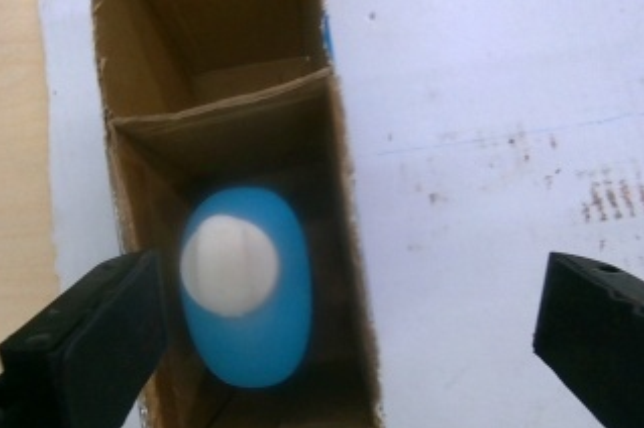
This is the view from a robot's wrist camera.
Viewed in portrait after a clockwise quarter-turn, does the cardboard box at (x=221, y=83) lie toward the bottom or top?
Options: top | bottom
top
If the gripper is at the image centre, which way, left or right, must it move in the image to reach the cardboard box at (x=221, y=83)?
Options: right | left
left
